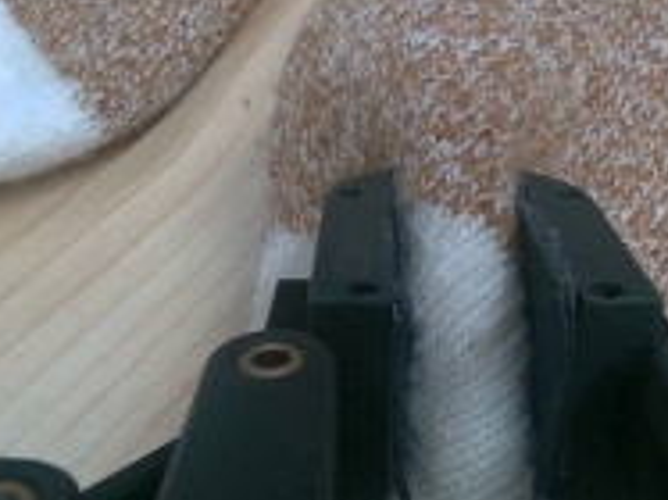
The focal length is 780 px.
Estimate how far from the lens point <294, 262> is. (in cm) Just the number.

11.3

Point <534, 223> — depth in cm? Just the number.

8.9

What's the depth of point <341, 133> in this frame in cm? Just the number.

10.9

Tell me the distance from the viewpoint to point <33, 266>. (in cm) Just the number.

15.4

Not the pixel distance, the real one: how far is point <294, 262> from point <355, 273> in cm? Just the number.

3.3

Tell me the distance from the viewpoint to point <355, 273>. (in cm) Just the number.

8.0

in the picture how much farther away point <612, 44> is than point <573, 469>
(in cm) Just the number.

4.2

